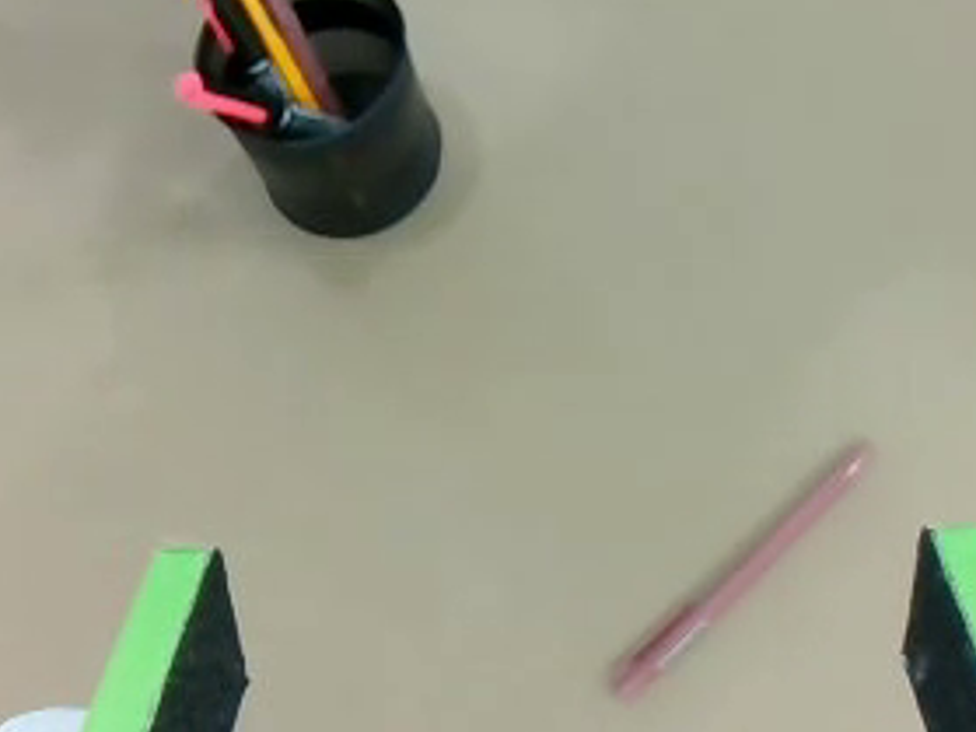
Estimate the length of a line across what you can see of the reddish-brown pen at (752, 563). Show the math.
Physical span: about 13.8 cm
Endpoints: (615, 693), (869, 452)
Apparent span = sqrt((869 - 615)^2 + (693 - 452)^2) = 350 px
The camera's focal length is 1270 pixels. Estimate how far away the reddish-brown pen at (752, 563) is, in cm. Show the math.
Depth = focal length * physical span / apparent span = 1270 * 13.8 / 350 = 50.1 cm
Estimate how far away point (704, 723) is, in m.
0.464
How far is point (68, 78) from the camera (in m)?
0.590
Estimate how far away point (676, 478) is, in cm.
50.2
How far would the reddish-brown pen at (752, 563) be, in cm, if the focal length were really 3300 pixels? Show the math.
Depth = focal length * physical span / apparent span = 3300 * 13.8 / 350 = 130.1 cm
